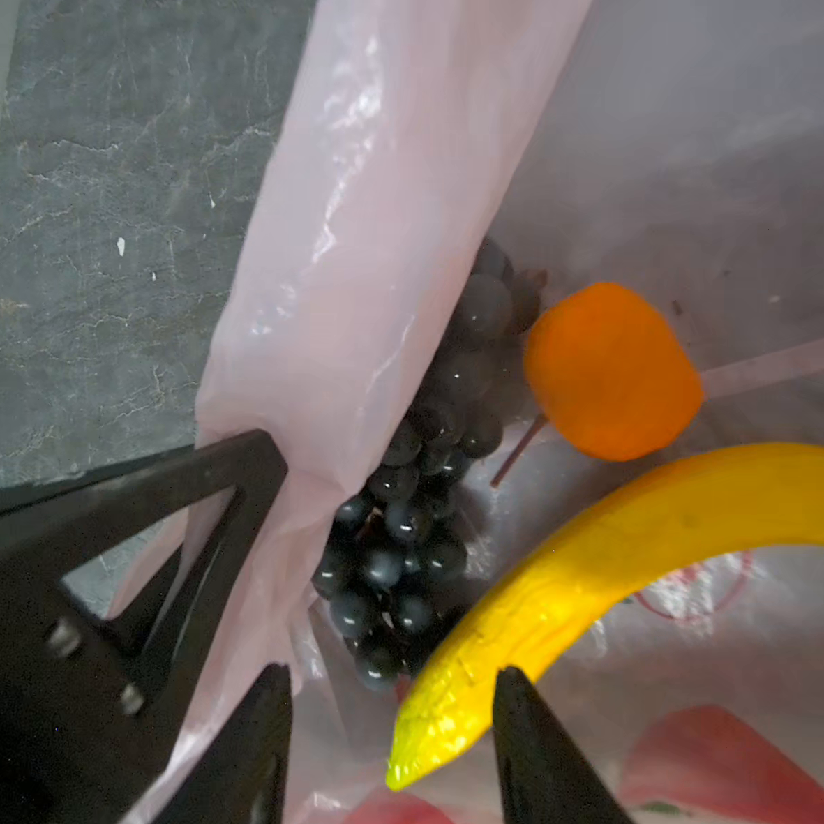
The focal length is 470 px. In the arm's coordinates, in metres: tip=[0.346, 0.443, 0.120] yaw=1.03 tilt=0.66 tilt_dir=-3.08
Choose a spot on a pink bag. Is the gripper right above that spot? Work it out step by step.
Pink bag: at (820, 169)
Going straight down, the gripper lands at: (493, 565)
Offset right in the image ≈ 0.109 m
Offset up in the image ≈ 0.130 m
Image right, in the arm's axes = (cos(yaw), sin(yaw)) = (cos(1.03), sin(1.03)) = (0.515, 0.857)
Image up, in the arm's axes = (-sin(yaw), cos(yaw)) = (-0.857, 0.515)
Move = offset right × image right + offset up × image up = 0.109 × (0.515, 0.857) + 0.130 × (-0.857, 0.515) = (-0.055, 0.160) m
New position = tip + move = (0.346, 0.443) + (-0.055, 0.160) = (0.291, 0.603) m
Length of the move = √((-0.055)² + 0.160²) = 0.169 m
Lined up (within 0.02 m)? 0.169 ≥ 0.02, so no
